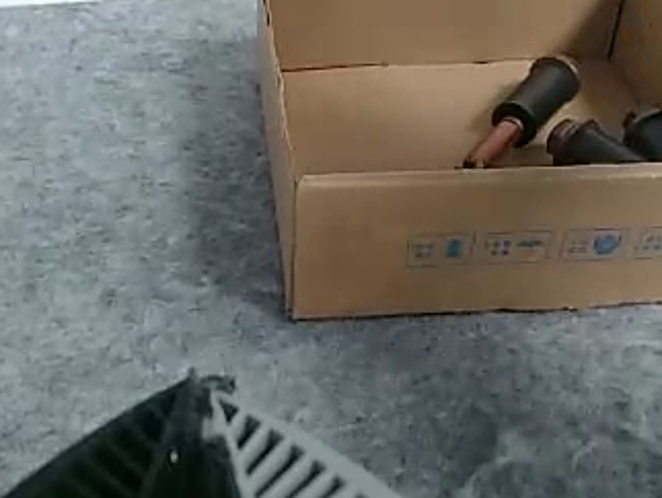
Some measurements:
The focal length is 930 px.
**Question:** What's the camera depth reading for the spot at (332, 151)?
**Answer:** 0.348m

**Question:** How much distance separates the camera from the spot at (654, 105)?
**Answer:** 0.365m

**Question:** Say the depth of the spot at (547, 225).
**Answer:** 0.264m

**Question:** Find the depth of the spot at (27, 387).
**Answer:** 0.258m

**Question:** What's the depth to the spot at (539, 182)?
**Answer:** 0.254m

**Question:** From where this photo was taken, how far away is the spot at (227, 194)?
**Answer:** 0.328m

**Question:** Report the depth value at the spot at (477, 66).
**Answer:** 0.394m

**Question:** Give the 3D distance separating the spot at (27, 387) and the spot at (227, 194).
**Answer:** 0.104m

